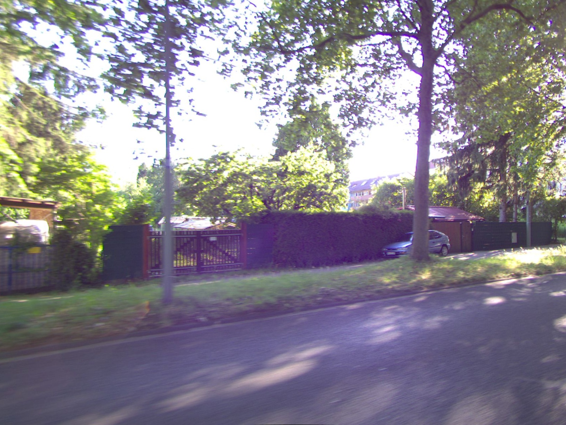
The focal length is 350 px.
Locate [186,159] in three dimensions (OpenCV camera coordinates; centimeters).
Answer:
(-498, -264, 1818)

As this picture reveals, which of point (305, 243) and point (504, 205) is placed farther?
point (504, 205)

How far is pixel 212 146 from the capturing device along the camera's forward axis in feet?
56.2

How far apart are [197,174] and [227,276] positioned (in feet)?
24.0

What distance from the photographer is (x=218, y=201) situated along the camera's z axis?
17.2 metres

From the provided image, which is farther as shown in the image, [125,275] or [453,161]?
[453,161]

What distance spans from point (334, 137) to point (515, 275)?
8.30m

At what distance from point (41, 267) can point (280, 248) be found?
8.56 m

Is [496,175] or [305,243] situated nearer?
[305,243]

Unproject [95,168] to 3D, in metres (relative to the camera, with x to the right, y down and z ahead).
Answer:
(-7.24, -1.64, 13.75)

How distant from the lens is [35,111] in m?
15.3

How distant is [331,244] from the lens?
1668cm

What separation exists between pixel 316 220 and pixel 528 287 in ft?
32.6

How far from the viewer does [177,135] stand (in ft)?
26.4

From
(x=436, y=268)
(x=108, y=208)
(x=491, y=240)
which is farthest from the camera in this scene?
(x=491, y=240)

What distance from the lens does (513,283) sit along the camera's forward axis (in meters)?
7.28

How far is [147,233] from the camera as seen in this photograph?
13.0 m

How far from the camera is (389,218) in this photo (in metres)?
18.6

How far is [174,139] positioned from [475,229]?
2067 centimetres

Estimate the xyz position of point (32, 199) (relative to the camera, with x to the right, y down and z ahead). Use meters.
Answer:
(-12.04, -0.58, 17.20)

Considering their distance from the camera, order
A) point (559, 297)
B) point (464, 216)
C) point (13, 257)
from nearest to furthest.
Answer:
point (559, 297) < point (13, 257) < point (464, 216)

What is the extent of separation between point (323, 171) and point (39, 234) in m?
12.2

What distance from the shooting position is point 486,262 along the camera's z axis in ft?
31.5
